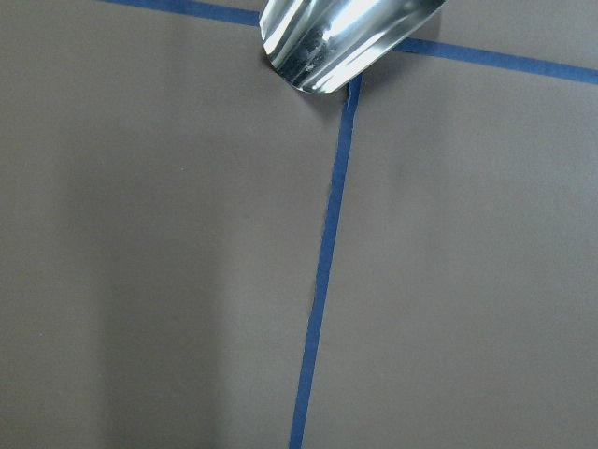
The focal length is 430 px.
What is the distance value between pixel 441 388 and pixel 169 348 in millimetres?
214

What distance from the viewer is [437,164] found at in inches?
12.58

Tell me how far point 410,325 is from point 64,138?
0.291 meters

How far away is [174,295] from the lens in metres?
0.326

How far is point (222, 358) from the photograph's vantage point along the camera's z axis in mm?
333

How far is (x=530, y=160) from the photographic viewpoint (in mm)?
321

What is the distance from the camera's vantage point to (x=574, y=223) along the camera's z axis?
328 mm

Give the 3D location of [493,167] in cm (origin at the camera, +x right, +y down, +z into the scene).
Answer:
(14.4, -4.1, 32.1)

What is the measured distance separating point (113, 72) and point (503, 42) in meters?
0.279

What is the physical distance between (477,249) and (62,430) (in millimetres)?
351

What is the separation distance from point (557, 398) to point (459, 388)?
81 mm

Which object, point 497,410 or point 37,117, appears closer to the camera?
point 37,117

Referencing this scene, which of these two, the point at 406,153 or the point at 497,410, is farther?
the point at 497,410

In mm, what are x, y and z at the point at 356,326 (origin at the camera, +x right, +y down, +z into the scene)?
(43, 80, 333)

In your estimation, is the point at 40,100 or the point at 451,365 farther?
the point at 451,365

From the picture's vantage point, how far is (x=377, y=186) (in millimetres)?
320

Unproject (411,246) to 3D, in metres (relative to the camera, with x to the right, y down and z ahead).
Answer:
(0.084, 0.018, 0.326)

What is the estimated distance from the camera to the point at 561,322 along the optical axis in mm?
337

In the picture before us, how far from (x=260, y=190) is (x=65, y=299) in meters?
0.168

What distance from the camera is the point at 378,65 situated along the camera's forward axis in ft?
1.016

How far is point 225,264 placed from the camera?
0.324 meters
